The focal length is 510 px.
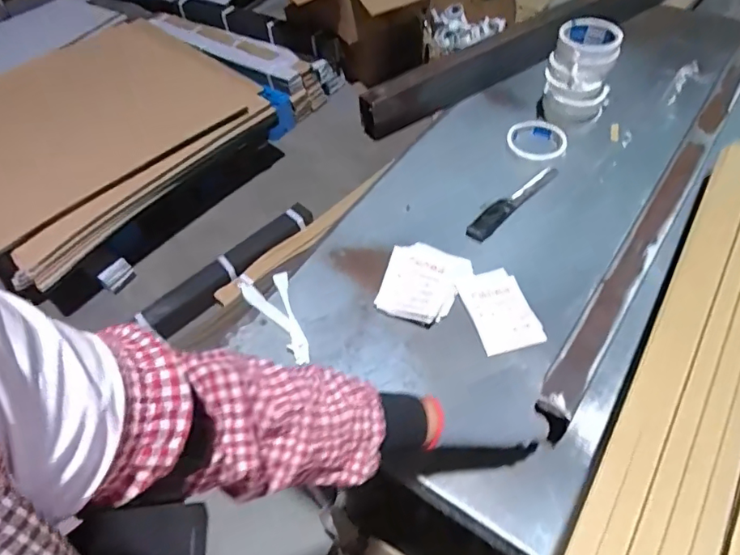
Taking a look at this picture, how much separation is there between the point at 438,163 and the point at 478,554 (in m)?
0.74

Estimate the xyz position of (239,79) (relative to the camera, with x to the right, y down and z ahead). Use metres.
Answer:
(-0.609, -0.922, 2.390)

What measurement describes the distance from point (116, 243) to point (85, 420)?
5.782ft

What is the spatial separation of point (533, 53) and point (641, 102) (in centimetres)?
21.8

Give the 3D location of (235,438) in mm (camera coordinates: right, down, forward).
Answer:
(-87, 104, 331)

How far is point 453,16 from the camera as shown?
95.62 inches

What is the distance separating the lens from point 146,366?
27.4 cm

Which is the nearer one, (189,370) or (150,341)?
(150,341)

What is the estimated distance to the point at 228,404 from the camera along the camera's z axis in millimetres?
332

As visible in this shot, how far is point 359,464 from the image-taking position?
417 mm

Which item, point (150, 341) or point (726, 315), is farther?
point (726, 315)

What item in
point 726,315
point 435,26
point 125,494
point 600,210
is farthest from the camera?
point 435,26

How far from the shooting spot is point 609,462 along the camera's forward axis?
0.48m

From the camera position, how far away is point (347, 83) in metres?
2.48

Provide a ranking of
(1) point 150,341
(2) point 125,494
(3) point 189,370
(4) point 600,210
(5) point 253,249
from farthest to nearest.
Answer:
(5) point 253,249
(4) point 600,210
(3) point 189,370
(1) point 150,341
(2) point 125,494

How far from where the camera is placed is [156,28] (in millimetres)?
2468

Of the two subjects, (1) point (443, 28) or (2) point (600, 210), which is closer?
(2) point (600, 210)

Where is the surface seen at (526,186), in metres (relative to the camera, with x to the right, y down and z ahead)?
(0.243, -0.141, 0.795)

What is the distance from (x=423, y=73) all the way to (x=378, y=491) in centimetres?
78.6

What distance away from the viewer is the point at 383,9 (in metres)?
2.28

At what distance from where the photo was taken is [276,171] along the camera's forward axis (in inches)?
84.50

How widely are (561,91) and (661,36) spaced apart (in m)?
0.37

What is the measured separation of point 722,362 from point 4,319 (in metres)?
0.60
